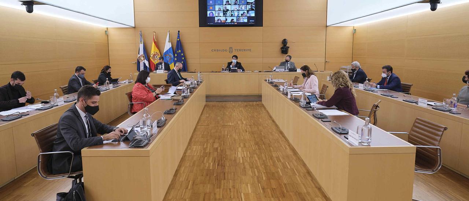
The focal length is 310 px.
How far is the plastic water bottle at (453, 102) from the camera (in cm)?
439.5
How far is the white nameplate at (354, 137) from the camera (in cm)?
281.2
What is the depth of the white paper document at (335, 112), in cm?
428.9
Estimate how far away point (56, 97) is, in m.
5.090
